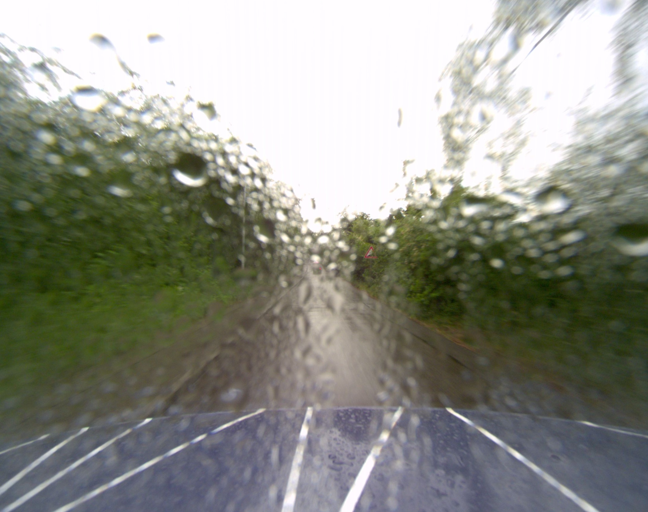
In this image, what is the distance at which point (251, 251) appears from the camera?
62.0 ft

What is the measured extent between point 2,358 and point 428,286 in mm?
8359

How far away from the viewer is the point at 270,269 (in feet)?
71.7

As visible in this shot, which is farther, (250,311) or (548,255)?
(250,311)

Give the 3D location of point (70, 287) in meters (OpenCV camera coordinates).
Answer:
(-5.01, 0.62, 5.03)

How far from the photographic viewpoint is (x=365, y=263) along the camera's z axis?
659 inches

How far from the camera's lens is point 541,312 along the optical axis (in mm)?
4117

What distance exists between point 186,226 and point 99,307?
731 centimetres

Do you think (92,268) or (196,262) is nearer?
(92,268)

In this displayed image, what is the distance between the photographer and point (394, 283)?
11.4 meters

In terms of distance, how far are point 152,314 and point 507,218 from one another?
7376 mm

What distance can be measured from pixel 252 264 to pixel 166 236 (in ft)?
24.0

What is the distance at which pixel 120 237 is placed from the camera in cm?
654

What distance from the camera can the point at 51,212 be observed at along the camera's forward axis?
466 centimetres

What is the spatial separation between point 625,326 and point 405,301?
20.7ft

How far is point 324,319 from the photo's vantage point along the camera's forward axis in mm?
8491

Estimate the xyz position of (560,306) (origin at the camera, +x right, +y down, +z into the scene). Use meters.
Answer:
(3.43, 0.76, 4.09)

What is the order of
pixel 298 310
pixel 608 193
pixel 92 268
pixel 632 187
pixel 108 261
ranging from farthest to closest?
pixel 298 310, pixel 108 261, pixel 92 268, pixel 608 193, pixel 632 187

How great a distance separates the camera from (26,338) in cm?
345

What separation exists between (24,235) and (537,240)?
822 cm

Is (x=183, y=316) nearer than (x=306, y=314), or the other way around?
(x=183, y=316)

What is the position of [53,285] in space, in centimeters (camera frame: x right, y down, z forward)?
(-506, 56, 475)

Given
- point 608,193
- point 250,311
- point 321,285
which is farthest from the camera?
point 321,285
